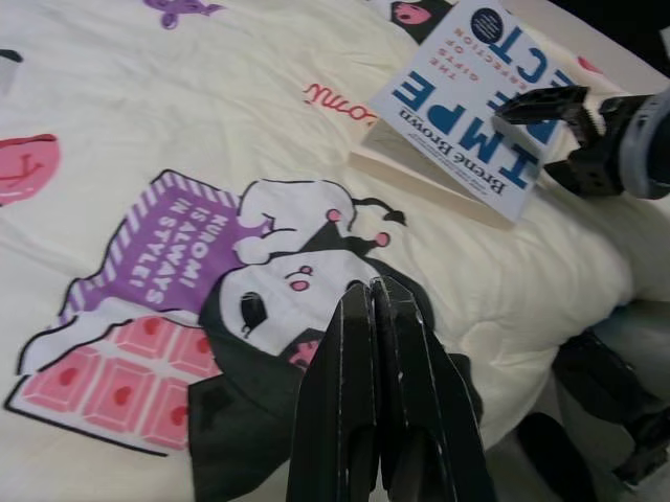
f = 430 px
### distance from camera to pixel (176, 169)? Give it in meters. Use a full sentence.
The camera sees pixel (176, 169) at a depth of 0.298m.

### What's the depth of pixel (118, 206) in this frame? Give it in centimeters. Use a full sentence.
Pixel (118, 206) sits 27.1cm from the camera.

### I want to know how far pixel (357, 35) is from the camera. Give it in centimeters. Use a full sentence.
The depth of pixel (357, 35) is 43.6cm.

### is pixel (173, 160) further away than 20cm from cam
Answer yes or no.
Yes

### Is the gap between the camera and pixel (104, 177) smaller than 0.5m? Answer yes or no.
Yes

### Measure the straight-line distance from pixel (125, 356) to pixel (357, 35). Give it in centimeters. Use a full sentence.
Pixel (125, 356) and pixel (357, 35) sit about 37.3cm from each other.

